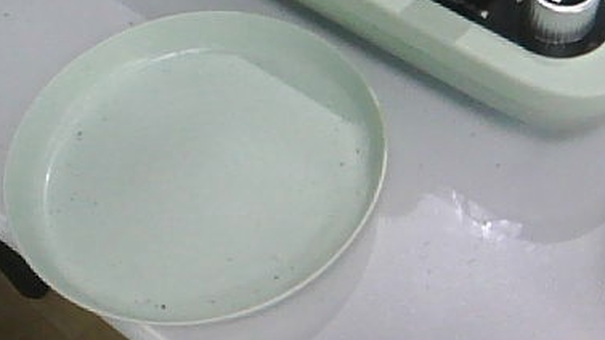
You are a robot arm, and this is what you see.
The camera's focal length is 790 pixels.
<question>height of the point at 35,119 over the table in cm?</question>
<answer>Roughly 2.0 cm</answer>
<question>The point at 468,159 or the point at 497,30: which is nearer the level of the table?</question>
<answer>The point at 468,159</answer>
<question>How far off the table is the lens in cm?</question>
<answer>Roughly 33.6 cm</answer>
